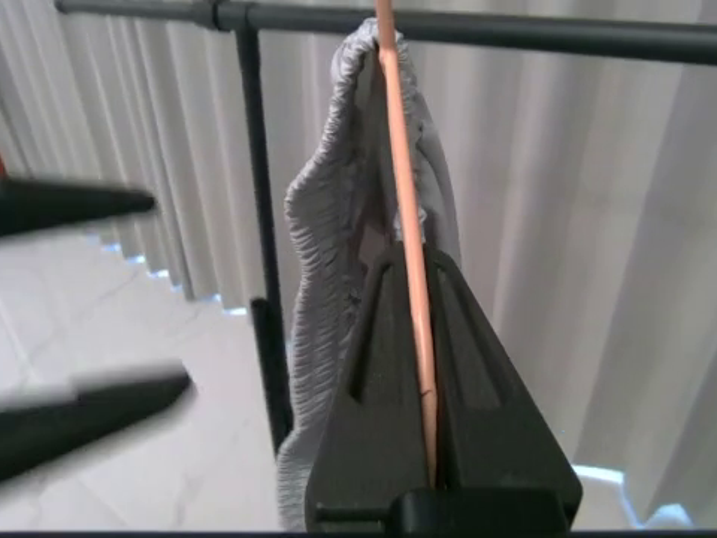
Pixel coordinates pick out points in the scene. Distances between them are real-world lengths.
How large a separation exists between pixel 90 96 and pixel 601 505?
2263 millimetres

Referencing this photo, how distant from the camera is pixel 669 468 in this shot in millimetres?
1087

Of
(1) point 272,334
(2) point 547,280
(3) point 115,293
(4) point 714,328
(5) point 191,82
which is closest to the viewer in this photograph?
(1) point 272,334

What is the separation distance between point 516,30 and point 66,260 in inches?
98.17

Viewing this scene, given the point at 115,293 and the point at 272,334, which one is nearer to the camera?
the point at 272,334

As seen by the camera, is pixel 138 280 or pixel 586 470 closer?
pixel 586 470

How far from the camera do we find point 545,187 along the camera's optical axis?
3.459 feet

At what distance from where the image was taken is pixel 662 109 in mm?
866

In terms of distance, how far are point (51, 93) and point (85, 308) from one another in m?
0.943

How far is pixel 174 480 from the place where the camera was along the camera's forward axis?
1.300 metres

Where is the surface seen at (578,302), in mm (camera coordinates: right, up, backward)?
(517, -79, -1118)

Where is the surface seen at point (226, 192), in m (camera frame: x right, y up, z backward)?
(-0.476, 0.278, -1.745)

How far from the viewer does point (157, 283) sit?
2.209 m

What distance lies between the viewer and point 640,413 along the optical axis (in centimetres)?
113.3

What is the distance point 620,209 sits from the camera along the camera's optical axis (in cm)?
97.8

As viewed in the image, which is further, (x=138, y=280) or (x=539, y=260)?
(x=138, y=280)

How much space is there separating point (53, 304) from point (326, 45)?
1632 millimetres

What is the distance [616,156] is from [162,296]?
1.831 meters

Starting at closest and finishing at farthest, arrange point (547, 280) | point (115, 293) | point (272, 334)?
point (272, 334), point (547, 280), point (115, 293)

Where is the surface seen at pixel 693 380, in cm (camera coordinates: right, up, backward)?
(71.7, -23.8, -100.3)

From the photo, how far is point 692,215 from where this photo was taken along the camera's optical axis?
89.8 cm

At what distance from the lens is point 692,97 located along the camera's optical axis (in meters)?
0.828

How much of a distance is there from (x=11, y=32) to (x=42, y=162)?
23.46 inches
